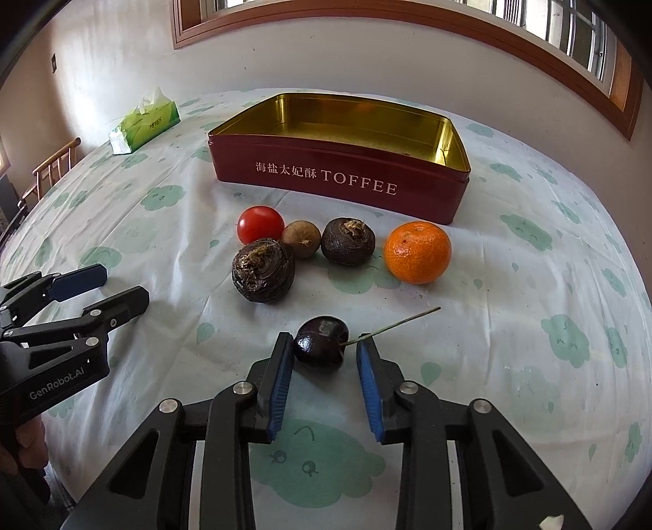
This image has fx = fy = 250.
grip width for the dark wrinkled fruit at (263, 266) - 3.6 cm.
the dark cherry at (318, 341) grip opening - 2.3 cm.
